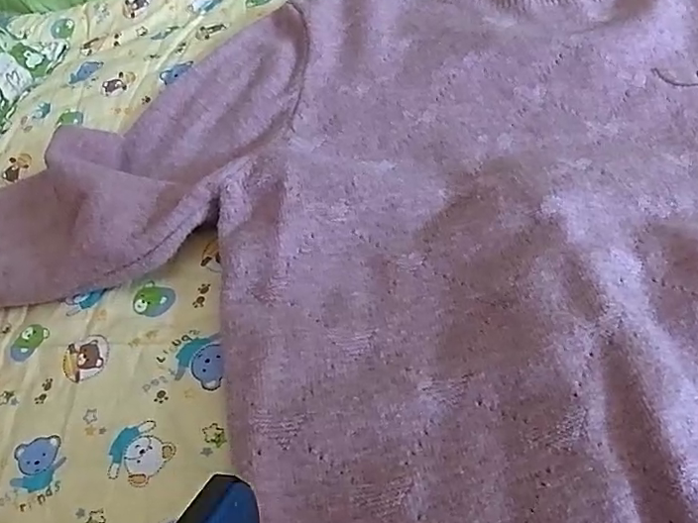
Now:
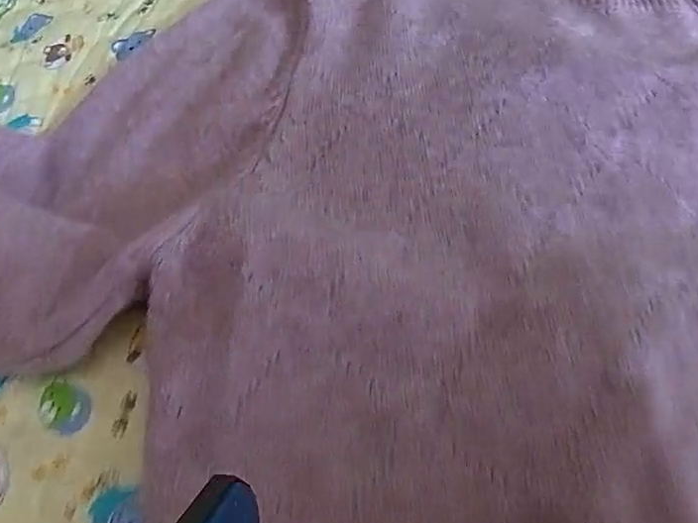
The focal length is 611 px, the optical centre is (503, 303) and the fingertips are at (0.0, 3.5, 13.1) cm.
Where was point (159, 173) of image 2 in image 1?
[212, 151]
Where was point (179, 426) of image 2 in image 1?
[248, 281]
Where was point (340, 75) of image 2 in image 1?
[337, 74]
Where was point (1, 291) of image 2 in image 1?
[105, 223]
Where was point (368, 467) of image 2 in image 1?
[378, 289]
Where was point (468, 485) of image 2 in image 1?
[447, 290]
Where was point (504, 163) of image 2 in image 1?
[457, 114]
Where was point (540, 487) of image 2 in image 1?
[495, 282]
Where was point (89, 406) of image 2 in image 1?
[173, 296]
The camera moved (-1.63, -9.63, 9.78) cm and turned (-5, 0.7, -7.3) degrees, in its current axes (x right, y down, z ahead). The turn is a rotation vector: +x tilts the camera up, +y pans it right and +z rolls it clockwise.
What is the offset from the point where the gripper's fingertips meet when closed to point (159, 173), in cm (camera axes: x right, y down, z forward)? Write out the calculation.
In image 1: (212, 151)
Lens distortion: too large to triangulate
Estimated depth: about 24.8 cm
Right of the camera: about -16.1 cm
Down from the camera: about -6.1 cm
Offset = (right, down, depth) - fingertips = (-16.1, -6.1, 24.8) - (0.0, 3.5, 13.1) = (-16.1, -9.6, 11.7) cm
Would the fingertips close on that exact spot? no
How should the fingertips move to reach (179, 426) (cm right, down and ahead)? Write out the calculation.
In image 1: (248, 281)
Lens distortion: too large to triangulate
Estimated depth: about 19.3 cm
Right of the camera: about -11.5 cm
Down from the camera: about 4.4 cm
Offset = (right, down, depth) - fingertips = (-11.5, 4.4, 19.3) - (0.0, 3.5, 13.1) = (-11.5, 0.9, 6.2) cm
Would the fingertips close on that exact spot? no
